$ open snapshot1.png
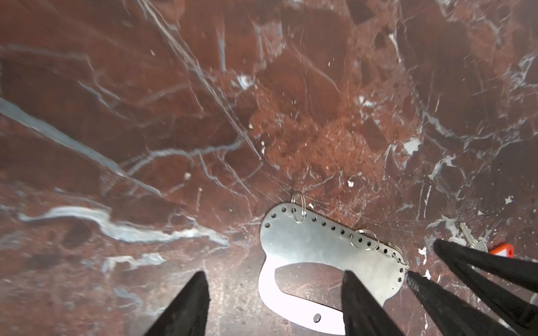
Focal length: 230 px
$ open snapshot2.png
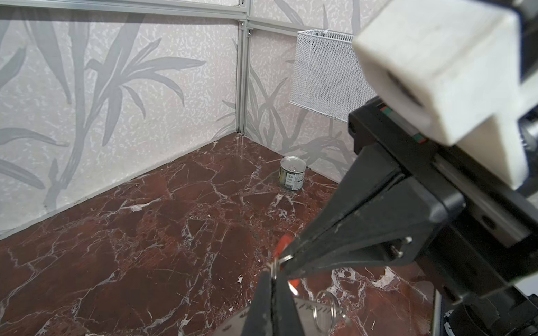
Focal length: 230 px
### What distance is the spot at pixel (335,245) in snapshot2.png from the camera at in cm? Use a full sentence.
Relative to the camera, the spot at pixel (335,245) in snapshot2.png sits at a depth of 11.5 cm.

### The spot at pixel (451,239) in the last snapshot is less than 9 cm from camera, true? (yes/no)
no

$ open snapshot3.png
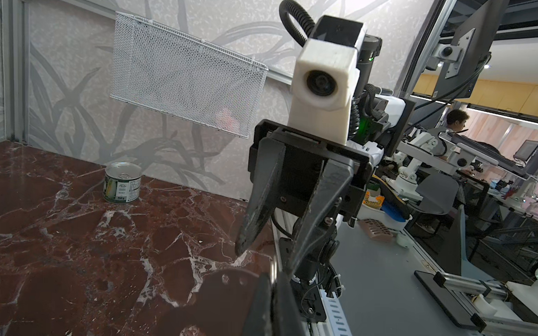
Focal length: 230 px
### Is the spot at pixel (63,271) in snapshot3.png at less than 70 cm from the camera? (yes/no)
yes

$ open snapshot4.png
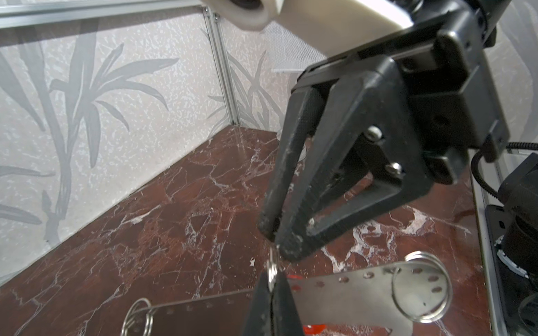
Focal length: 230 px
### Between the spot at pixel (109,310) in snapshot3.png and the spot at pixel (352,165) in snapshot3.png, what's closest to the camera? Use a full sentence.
Of the spot at pixel (109,310) in snapshot3.png and the spot at pixel (352,165) in snapshot3.png, the lower depth value goes to the spot at pixel (352,165) in snapshot3.png.

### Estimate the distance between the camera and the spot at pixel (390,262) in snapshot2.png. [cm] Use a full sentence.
The camera sees the spot at pixel (390,262) in snapshot2.png at a depth of 13.9 cm.

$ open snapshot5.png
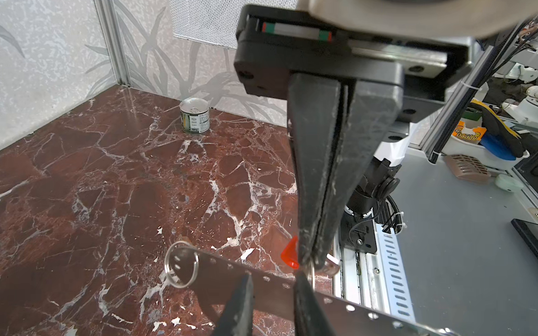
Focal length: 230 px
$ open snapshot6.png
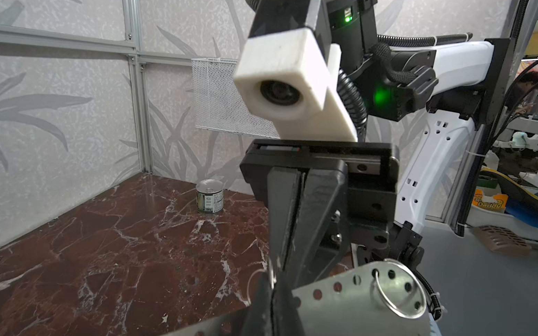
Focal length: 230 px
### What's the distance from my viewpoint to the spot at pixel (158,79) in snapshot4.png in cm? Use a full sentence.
The distance from the camera to the spot at pixel (158,79) in snapshot4.png is 65.2 cm.

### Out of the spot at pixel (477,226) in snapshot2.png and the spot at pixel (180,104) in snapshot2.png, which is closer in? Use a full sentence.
Between the spot at pixel (477,226) in snapshot2.png and the spot at pixel (180,104) in snapshot2.png, the lens is nearest to the spot at pixel (477,226) in snapshot2.png.

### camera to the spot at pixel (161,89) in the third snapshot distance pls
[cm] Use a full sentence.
The spot at pixel (161,89) in the third snapshot is at a depth of 63.5 cm.

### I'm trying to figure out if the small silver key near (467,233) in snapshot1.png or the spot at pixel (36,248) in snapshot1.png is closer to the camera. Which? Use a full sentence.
Checking the small silver key near (467,233) in snapshot1.png against the spot at pixel (36,248) in snapshot1.png, the one with less depth is the spot at pixel (36,248) in snapshot1.png.

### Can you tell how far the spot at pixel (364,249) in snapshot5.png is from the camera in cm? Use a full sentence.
The spot at pixel (364,249) in snapshot5.png sits 44.3 cm from the camera.

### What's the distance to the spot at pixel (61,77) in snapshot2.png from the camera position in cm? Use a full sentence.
From where the picture was taken, the spot at pixel (61,77) in snapshot2.png is about 46.5 cm away.

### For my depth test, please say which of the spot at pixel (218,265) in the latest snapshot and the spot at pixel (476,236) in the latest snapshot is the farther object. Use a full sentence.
Of the spot at pixel (218,265) in the latest snapshot and the spot at pixel (476,236) in the latest snapshot, the one with the larger depth is the spot at pixel (476,236) in the latest snapshot.

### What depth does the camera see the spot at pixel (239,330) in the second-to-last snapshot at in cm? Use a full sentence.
The distance from the camera to the spot at pixel (239,330) in the second-to-last snapshot comes out to 6.9 cm.

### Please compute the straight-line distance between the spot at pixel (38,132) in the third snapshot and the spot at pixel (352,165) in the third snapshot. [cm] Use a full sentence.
The spot at pixel (38,132) in the third snapshot and the spot at pixel (352,165) in the third snapshot sit about 87.4 cm from each other.

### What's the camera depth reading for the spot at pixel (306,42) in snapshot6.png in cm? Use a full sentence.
The camera is separated from the spot at pixel (306,42) in snapshot6.png by 8.3 cm.

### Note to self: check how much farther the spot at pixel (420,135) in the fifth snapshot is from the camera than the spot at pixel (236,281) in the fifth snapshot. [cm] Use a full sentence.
Seen from the camera, the spot at pixel (420,135) in the fifth snapshot lies further off than the spot at pixel (236,281) in the fifth snapshot by about 58.4 cm.

